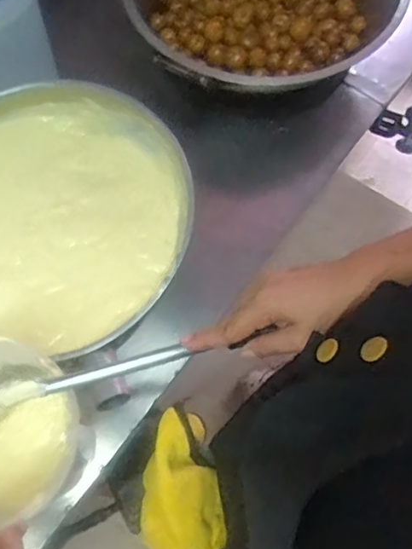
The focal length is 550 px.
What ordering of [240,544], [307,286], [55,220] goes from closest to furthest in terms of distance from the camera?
[240,544]
[307,286]
[55,220]

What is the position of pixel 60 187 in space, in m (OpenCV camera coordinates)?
(-0.191, -0.113, 0.707)

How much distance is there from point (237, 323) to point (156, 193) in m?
0.308

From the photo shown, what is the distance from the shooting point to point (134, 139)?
28.38 inches

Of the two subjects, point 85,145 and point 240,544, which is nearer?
point 240,544

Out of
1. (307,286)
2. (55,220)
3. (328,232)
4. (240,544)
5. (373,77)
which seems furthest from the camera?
(328,232)

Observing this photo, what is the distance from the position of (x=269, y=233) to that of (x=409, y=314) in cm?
50.4

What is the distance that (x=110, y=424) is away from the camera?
662 mm

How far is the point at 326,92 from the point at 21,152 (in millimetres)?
472

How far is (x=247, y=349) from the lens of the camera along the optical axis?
472 millimetres

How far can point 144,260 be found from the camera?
67.8cm

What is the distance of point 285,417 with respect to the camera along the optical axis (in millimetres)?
337

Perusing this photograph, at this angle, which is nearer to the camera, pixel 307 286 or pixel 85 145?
pixel 307 286

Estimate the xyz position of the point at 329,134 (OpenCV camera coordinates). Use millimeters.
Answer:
(191, -218, 862)

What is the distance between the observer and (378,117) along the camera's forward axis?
0.900 metres

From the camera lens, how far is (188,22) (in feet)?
2.621

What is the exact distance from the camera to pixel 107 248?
68.5cm

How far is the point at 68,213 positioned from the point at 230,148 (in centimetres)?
27.4

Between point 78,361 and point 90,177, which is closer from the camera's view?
point 78,361

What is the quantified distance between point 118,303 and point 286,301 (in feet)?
0.910

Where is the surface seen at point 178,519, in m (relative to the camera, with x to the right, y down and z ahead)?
(-0.024, 0.211, 0.485)

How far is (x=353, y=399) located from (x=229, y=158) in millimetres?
579

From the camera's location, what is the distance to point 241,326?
1.463 feet
